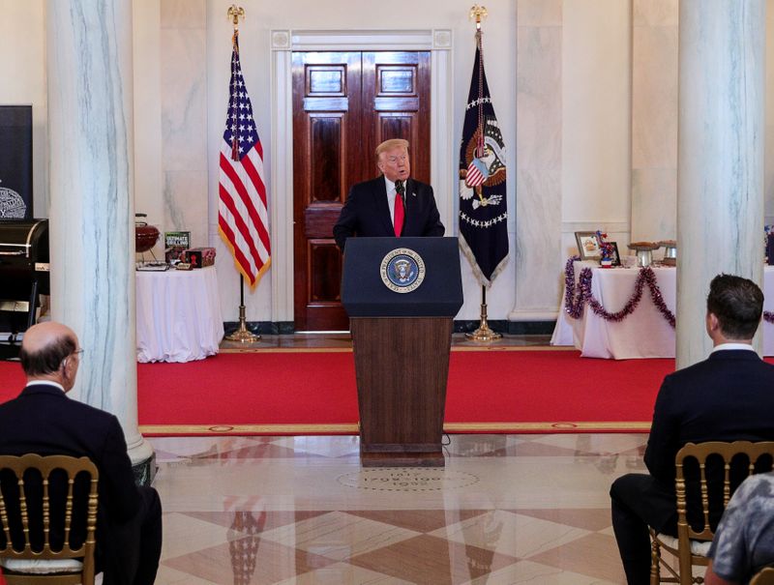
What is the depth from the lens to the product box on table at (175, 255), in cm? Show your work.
Edge pixels: (165, 248), (189, 247)
Physical size parallel to the image plane ≈ 22.3 cm
Size in the image = √((189 − 165)² + (248 − 247)²) = 24 px
Focal length ≈ 1150 px
Distance = focal length × physical size / size in the image = 1150 × 22.3 / 24 = 1068.5 cm
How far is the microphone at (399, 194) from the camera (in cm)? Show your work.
Edge pixels: (400, 180), (403, 207)
Physical size parallel to the image plane ≈ 15.7 cm
Size in the image = √((403 − 400)² + (207 − 180)²) = 27 px
Distance = focal length × physical size / size in the image = 1150 × 15.7 / 27 = 668.7 cm
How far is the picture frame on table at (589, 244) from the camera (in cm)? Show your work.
Edge pixels: (587, 231), (587, 259)
Physical size parallel to the image plane ≈ 27.0 cm
Size in the image = 259 − 231 = 28 px
Distance = focal length × physical size / size in the image = 1150 × 27.0 / 28 = 1108.9 cm
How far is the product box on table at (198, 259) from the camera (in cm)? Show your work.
Edge pixels: (181, 258), (215, 258)
Physical size parallel to the image plane ≈ 29.9 cm
Size in the image = 215 − 181 = 34 px
Distance = focal length × physical size / size in the image = 1150 × 29.9 / 34 = 1011.3 cm
